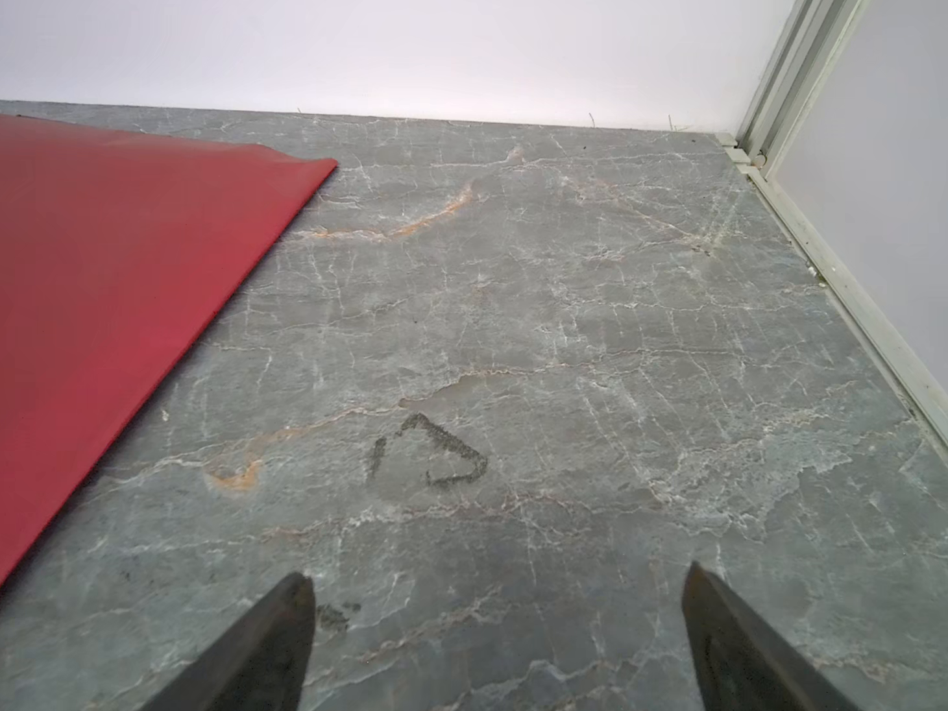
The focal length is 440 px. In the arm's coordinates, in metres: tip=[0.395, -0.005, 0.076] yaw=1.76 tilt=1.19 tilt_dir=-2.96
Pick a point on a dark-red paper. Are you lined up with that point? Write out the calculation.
Dark-red paper: pixel (66, 247)
Where the gripper would land if it went straight down: (487, 653)
Offset right in the image ≈ -0.241 m
Offset up in the image ≈ 0.183 m
Image right, in the arm's axes = (cos(yaw), sin(yaw)) = (cos(1.76), sin(1.76)) = (-0.188, 0.982)
Image up, in the arm's axes = (-sin(yaw), cos(yaw)) = (-0.982, -0.188)
Move = offset right × image right + offset up × image up = -0.241 × (-0.188, 0.982) + 0.183 × (-0.982, -0.188) = (-0.134, -0.271) m
New position = tip + move = (0.395, -0.005) + (-0.134, -0.271) = (0.261, -0.276) m
Distance to move = √((-0.134)² + (-0.271)²) = 0.302 m
Lined up (within 0.02 m)? 0.302 ≥ 0.02, so no
